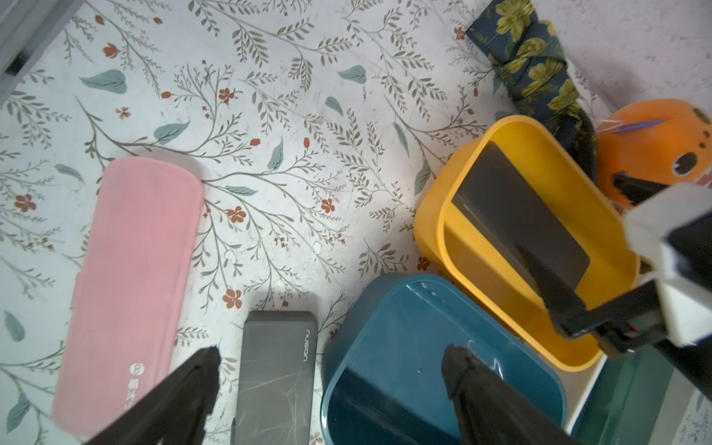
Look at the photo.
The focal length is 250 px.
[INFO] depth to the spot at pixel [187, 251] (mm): 220
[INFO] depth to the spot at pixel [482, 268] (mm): 292
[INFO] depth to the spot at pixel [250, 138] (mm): 241
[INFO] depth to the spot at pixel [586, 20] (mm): 313
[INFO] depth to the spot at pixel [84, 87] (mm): 210
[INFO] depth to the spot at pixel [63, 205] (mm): 208
